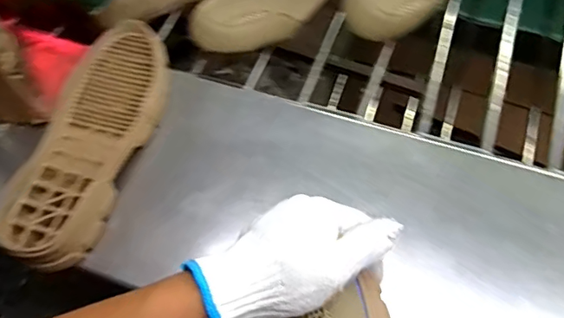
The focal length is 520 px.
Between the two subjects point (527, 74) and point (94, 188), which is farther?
point (527, 74)

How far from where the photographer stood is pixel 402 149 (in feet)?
1.702

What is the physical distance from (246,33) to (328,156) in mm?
184

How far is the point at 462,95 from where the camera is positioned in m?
0.941

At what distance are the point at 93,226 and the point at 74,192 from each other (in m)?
0.038

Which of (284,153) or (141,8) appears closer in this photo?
(284,153)

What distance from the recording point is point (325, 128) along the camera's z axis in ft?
1.773

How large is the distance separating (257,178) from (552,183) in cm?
28.4

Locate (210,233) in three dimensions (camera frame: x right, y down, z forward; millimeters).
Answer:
(-69, 73, 516)

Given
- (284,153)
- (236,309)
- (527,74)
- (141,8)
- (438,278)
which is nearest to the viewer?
(236,309)

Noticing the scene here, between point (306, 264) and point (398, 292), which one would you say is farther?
point (398, 292)

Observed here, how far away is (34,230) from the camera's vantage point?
1.631 feet

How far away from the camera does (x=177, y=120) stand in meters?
0.586

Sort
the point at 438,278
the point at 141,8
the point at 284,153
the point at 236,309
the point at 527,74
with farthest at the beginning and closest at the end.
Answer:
1. the point at 527,74
2. the point at 141,8
3. the point at 284,153
4. the point at 438,278
5. the point at 236,309

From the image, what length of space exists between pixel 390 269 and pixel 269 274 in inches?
6.97

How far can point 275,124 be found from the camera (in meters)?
0.558

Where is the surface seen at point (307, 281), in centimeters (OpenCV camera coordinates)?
(1.7, 8.3, 35.9)

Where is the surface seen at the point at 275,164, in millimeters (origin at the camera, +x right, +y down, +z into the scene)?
(-7, 5, 539)

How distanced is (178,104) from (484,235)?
35.1cm

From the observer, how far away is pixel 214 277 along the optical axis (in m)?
0.363

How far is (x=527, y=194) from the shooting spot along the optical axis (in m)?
0.483

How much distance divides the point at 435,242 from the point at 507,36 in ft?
0.955

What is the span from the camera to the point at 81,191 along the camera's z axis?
0.502 meters
